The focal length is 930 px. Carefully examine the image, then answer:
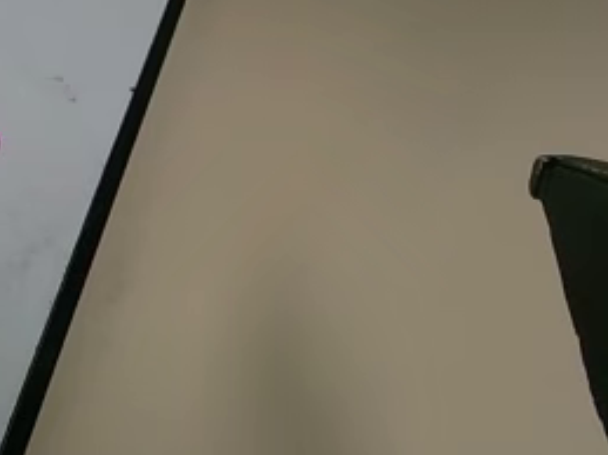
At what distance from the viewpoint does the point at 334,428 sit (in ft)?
0.633

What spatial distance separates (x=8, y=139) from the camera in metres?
0.206

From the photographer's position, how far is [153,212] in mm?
231

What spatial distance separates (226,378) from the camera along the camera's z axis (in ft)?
0.660

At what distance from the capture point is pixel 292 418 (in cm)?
19.5

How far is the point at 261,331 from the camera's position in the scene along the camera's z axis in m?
0.209
